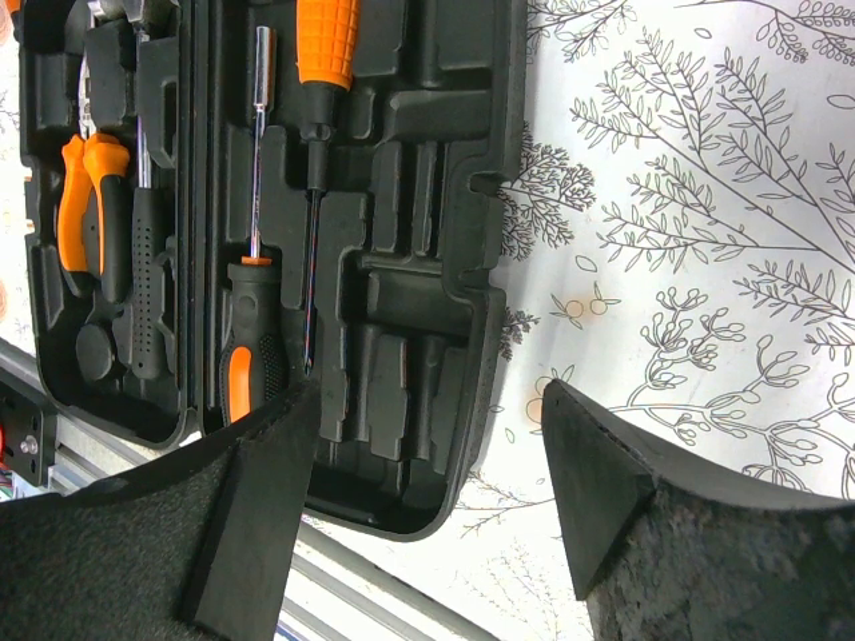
### As the picture shows it, must the screwdriver located at <327, 23> be moved right or left so that it lines up with the unmoving gripper?
right

### is the screwdriver located at <327, 23> down or up from the case located at <425, 146> in the photo? one word answer
up

